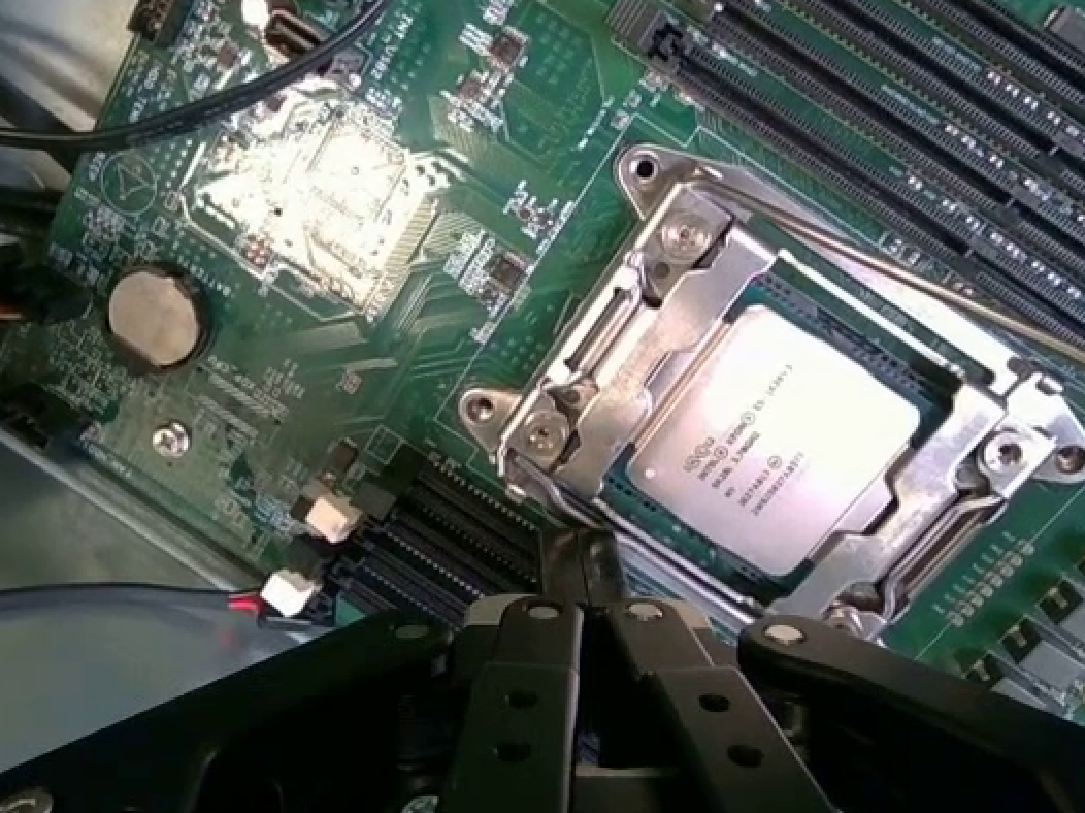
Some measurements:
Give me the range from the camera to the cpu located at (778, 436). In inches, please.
Around 5.8 in.

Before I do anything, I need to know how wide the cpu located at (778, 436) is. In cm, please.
Around 3.8 cm.

